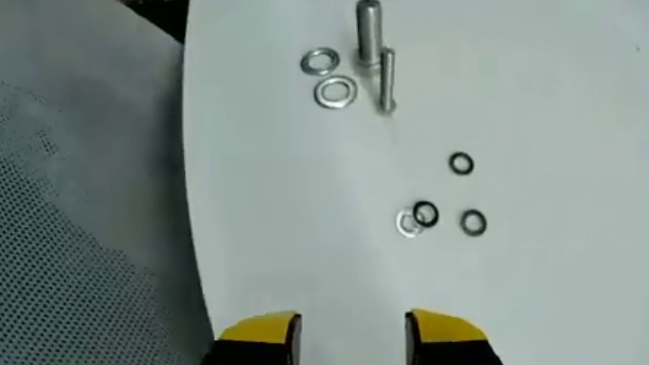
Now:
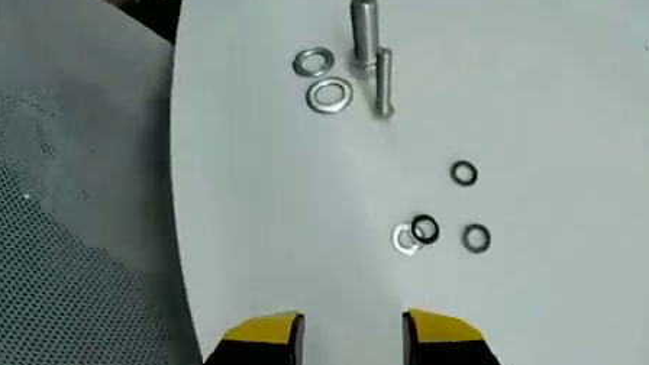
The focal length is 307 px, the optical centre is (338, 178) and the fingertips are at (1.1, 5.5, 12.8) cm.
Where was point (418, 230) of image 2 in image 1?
[419, 215]
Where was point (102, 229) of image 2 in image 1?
[112, 229]
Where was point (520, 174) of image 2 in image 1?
[515, 165]
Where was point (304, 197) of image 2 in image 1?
[312, 187]
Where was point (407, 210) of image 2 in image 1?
[409, 197]
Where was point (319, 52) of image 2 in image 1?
[325, 53]
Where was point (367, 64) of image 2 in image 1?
[371, 63]
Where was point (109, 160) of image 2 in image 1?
[121, 156]
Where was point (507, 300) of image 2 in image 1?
[503, 283]
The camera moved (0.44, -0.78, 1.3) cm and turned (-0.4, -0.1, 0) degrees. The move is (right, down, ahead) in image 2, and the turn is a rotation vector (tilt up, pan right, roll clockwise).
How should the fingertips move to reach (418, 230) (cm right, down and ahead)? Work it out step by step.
Same point in image 1: (419, 215)
Lens distortion: small
With the camera's turn undone = (419, 215) rotated by (0.4, 0.1, 0) degrees = (420, 213)
Shift in y = 213 - 230 = -17 px
Pixels from centre = 213 - 178 = 35 px
Depth = (focal length * move down - pixels from centre * move ahead) / shift = (307 * (-0.78) - 35 * 1.3) / (-17) = (-239.46 - 45.5) / (-17) = -284.96 / (-17) = 16.8 cm
Right of the camera ≈ 4.5 cm
Down from the camera ≈ 2.9 cm
Offset = (right, down, depth) - fingertips = (4.5, 2.9, 16.8) - (1.1, 5.5, 12.8) = (3.4, -2.6, 4.0) cm
Between the fingers? no
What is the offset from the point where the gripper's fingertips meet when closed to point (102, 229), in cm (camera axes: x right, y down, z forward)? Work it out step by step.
Same point in image 1: (112, 229)
Lens distortion: too large to triangulate
Estimated depth ≈ 17.6 cm
Right of the camera ≈ -17.6 cm
Down from the camera ≈ 3.8 cm
Offset = (right, down, depth) - fingertips = (-17.6, 3.8, 17.6) - (1.1, 5.5, 12.8) = (-18.7, -1.7, 4.8) cm
Between the fingers? no
